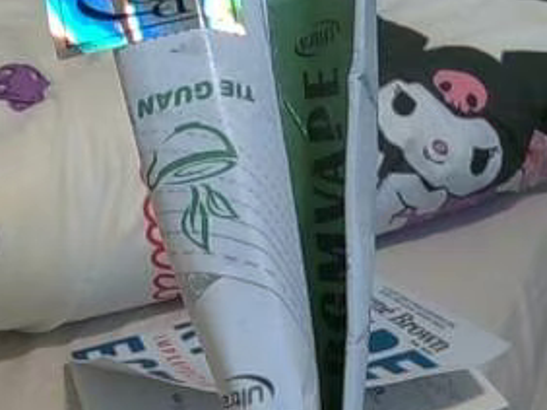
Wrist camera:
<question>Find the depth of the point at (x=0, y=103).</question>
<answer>~23.7 inches</answer>
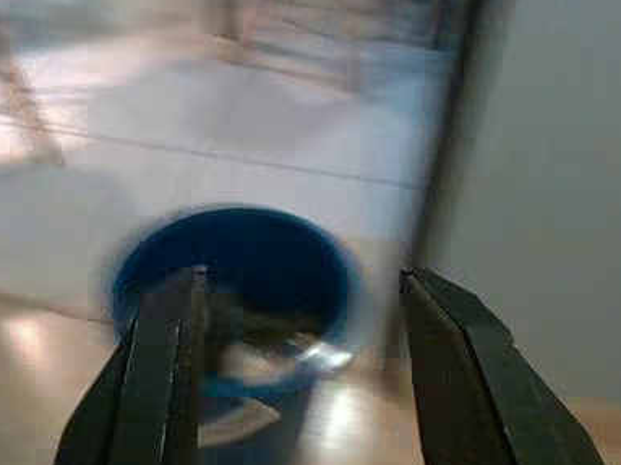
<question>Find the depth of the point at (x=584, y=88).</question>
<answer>~23.4 inches</answer>
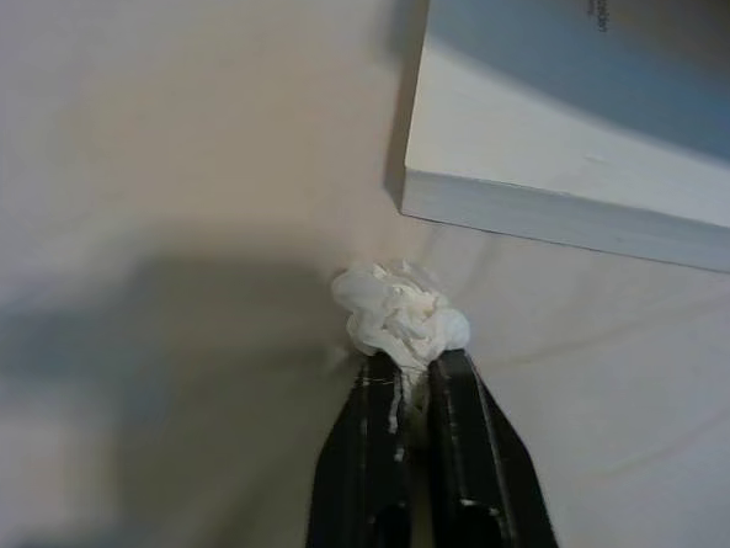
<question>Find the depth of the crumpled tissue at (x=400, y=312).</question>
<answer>~3.6 inches</answer>
